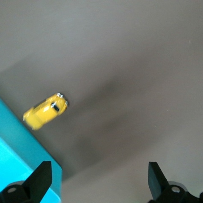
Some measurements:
Operator: In a straight line, how far is the car at pixel [45, 110] from the fingertips? (Unit: inches) Answer in a sentence.
Robot: The distance separating the car at pixel [45, 110] from the fingertips is 9.9 inches.
